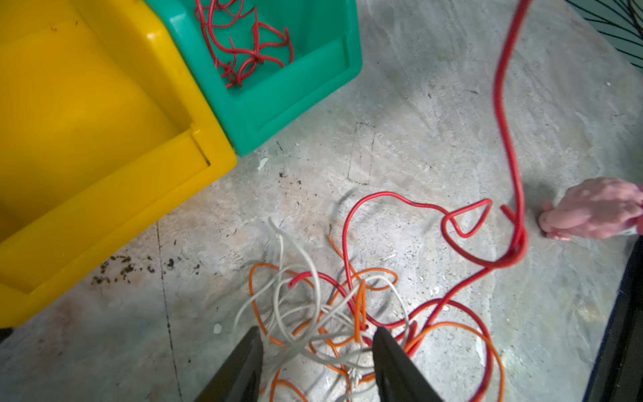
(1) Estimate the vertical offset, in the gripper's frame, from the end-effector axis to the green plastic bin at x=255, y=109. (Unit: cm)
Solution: up: 7.6cm
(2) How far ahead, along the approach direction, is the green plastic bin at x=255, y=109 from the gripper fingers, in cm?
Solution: approximately 8.1cm
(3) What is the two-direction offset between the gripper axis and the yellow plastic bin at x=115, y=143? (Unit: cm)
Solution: left: 13.1cm, up: 5.6cm
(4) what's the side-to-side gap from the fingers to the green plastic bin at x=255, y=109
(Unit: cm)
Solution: left: 3.4cm
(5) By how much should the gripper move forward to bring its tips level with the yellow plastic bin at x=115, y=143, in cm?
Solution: approximately 9.0cm
